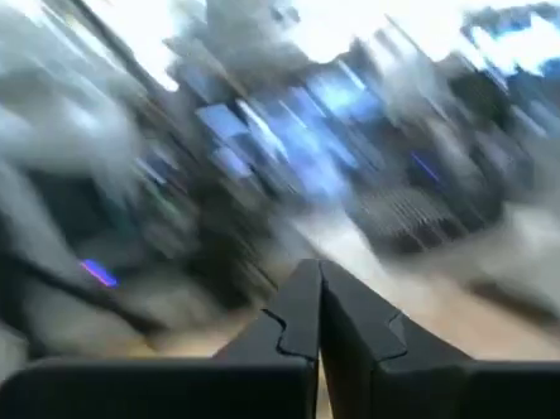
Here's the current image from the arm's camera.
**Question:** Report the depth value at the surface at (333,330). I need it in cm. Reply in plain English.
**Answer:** The camera sees the surface at (333,330) at a depth of 8 cm.

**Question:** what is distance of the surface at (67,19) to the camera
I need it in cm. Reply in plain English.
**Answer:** In this image, the depth of the surface at (67,19) is roughly 135 cm.

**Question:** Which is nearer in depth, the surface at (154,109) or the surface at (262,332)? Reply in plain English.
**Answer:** Between the surface at (154,109) and the surface at (262,332), the one more in the foreground is the surface at (262,332).

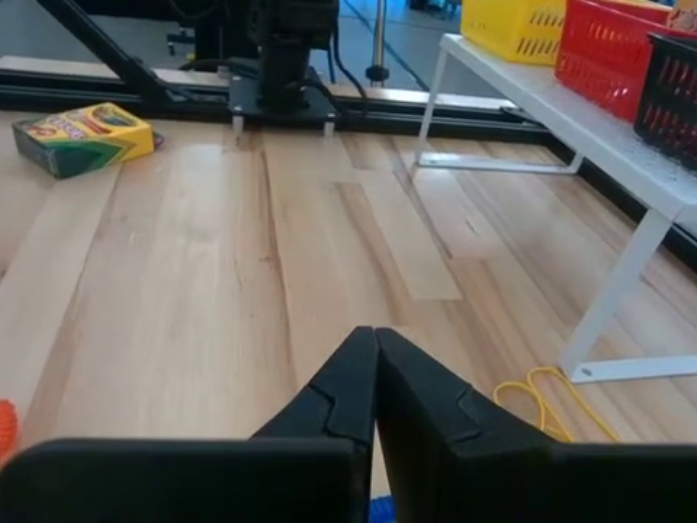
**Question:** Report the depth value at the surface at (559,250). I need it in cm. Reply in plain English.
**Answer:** The camera sees the surface at (559,250) at a depth of 44 cm.

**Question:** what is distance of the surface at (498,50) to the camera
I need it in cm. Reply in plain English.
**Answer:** In this image, the depth of the surface at (498,50) is roughly 41 cm.

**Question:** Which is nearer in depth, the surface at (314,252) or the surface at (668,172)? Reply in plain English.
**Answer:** Between the surface at (314,252) and the surface at (668,172), the one more in the foreground is the surface at (668,172).

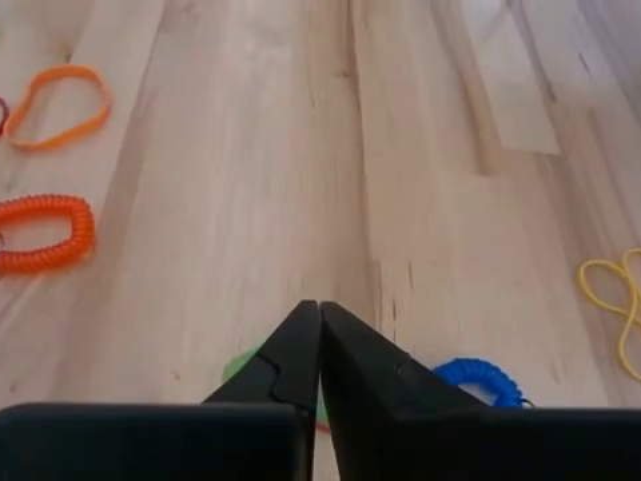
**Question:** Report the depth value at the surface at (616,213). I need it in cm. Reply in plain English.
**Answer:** The camera sees the surface at (616,213) at a depth of 28 cm.

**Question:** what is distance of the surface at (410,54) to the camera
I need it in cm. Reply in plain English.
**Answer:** In this image, the depth of the surface at (410,54) is roughly 32 cm.

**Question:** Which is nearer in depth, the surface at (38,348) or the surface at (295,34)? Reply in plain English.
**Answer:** Between the surface at (38,348) and the surface at (295,34), the one more in the foreground is the surface at (38,348).

